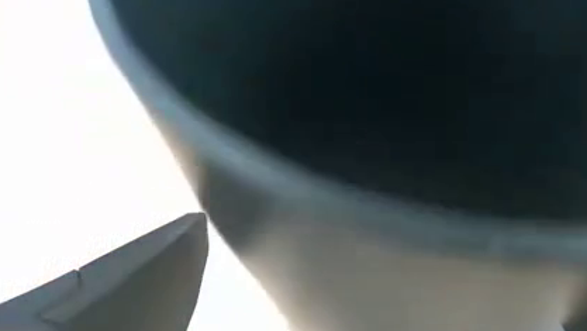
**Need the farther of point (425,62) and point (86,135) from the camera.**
point (86,135)

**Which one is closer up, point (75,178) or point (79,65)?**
point (75,178)

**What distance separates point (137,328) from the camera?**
about 0.079 meters

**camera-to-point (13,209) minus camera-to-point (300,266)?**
about 0.128 meters

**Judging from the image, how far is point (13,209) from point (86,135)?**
about 0.038 meters

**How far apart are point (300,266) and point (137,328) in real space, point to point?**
about 0.041 meters

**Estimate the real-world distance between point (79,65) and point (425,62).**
about 0.173 meters

